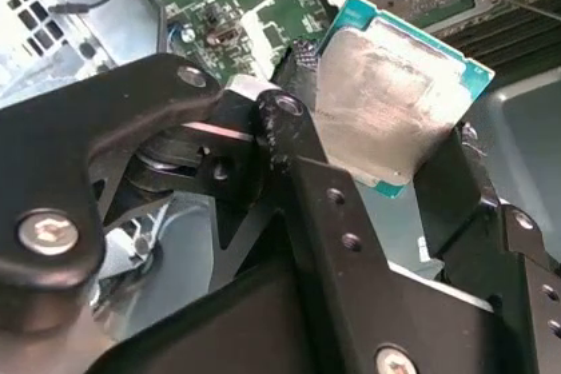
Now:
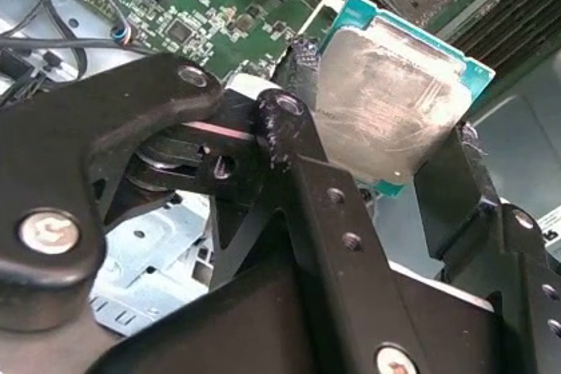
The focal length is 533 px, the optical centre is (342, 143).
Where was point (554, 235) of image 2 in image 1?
hidden
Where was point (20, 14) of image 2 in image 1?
out of view
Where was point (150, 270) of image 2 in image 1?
hidden
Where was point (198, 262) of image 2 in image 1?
hidden
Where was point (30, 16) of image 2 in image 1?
out of view
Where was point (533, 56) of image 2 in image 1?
hidden
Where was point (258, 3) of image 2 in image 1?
out of view
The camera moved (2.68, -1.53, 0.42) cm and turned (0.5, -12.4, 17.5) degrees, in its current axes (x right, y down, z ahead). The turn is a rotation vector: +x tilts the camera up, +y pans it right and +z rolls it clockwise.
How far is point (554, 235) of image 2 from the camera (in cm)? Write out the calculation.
In image 1: hidden, so can't triangulate
Depth ≈ 23.2 cm
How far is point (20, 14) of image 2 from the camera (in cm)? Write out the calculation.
In image 1: out of view, so can't triangulate
Depth ≈ 29.6 cm
